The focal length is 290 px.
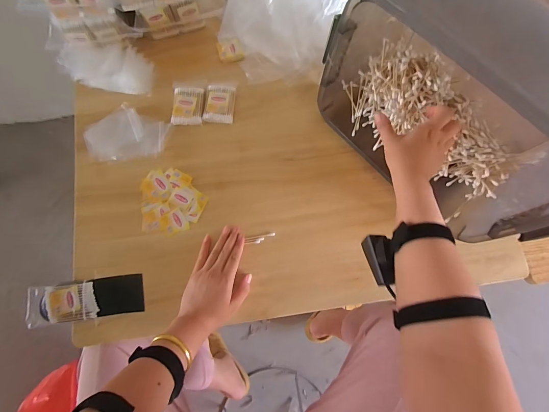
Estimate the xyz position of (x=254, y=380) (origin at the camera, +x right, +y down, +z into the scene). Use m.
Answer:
(-0.063, 0.542, 0.908)

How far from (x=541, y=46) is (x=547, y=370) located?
1.25m

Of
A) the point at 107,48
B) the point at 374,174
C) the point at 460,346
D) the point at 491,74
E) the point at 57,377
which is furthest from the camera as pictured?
the point at 57,377

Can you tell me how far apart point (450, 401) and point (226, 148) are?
1.614 feet

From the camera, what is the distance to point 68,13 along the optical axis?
0.52 metres

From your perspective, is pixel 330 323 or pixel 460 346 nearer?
pixel 460 346

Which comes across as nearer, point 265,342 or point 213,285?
point 213,285

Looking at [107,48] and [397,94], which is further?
[107,48]

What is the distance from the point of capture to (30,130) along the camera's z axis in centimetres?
101.4

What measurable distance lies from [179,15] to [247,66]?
0.542 ft

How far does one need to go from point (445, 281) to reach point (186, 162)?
1.492 ft

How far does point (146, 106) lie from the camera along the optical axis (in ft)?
1.86

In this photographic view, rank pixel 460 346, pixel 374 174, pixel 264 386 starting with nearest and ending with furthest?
pixel 460 346 → pixel 374 174 → pixel 264 386

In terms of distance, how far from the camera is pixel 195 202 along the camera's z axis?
20.86 inches

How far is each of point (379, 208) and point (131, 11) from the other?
57.9 centimetres

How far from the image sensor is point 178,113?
1.811 feet

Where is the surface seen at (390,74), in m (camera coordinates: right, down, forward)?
(0.192, -0.219, 0.487)

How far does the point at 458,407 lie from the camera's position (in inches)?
9.27

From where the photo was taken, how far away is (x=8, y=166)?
1.05 meters

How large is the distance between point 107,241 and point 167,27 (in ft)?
1.41

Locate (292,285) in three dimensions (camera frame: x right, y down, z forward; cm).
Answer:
(3.1, 14.0, 51.5)

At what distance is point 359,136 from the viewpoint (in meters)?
0.54

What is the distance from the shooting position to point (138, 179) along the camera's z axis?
0.54 m
